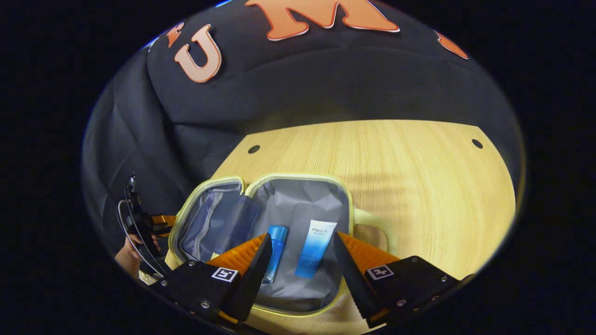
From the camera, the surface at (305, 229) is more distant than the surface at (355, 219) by 48 millimeters.
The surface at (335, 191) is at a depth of 266 millimeters.
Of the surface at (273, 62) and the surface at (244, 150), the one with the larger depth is the surface at (244, 150).
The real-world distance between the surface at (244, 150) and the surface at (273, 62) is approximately 392 millimeters.
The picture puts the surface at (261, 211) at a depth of 311 millimeters.
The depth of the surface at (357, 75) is 303 millimeters.
